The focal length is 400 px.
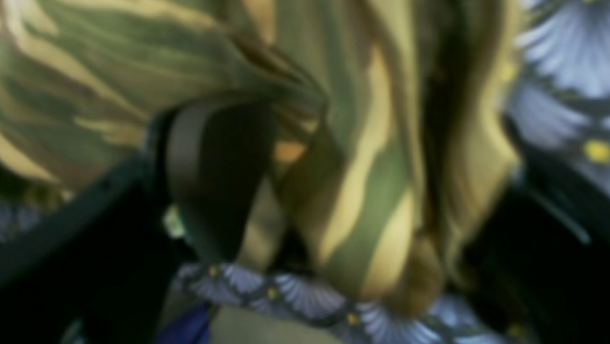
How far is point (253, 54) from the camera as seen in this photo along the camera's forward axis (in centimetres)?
9.7

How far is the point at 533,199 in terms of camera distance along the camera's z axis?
0.069 m

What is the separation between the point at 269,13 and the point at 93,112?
0.239ft

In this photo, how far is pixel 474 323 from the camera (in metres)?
0.127

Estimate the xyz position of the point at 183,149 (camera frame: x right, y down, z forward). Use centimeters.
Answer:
(-2.3, -0.4, 7.9)

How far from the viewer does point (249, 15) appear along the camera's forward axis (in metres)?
0.103

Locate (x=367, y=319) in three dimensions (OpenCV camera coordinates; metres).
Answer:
(0.024, 0.056, 0.152)

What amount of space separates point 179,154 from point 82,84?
7.3 cm

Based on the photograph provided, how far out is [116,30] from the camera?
0.123 meters

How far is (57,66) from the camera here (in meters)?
0.134

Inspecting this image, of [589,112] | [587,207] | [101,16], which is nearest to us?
[587,207]

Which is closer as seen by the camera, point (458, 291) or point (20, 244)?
point (20, 244)

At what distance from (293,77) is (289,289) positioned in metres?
0.106

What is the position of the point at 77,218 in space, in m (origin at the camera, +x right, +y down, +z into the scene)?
(-0.038, 0.008, 0.072)

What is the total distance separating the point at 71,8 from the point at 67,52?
0.53 inches

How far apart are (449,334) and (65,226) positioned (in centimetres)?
11.8

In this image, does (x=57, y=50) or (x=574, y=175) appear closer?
(x=574, y=175)

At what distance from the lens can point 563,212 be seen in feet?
0.209

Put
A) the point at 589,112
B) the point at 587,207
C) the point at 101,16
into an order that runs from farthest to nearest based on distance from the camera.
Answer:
the point at 101,16
the point at 589,112
the point at 587,207

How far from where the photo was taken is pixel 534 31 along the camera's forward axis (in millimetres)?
92

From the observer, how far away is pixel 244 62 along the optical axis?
98 mm

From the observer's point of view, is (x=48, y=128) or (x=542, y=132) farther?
(x=48, y=128)

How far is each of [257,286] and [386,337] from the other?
0.062 meters
